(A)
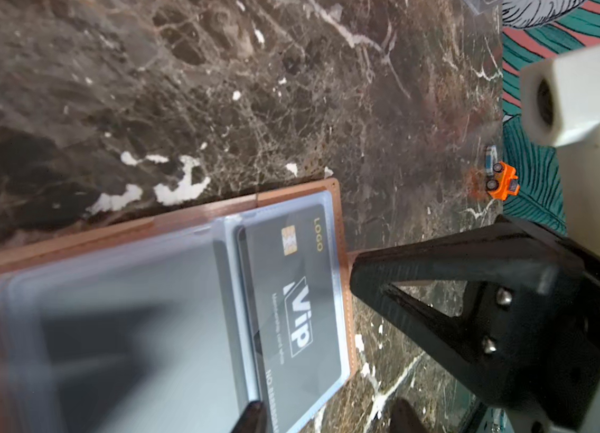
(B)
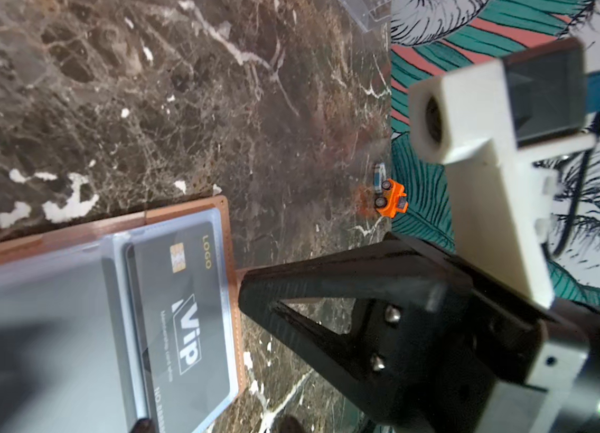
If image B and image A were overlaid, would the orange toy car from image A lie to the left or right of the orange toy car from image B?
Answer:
Right
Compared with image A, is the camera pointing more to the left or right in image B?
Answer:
Right
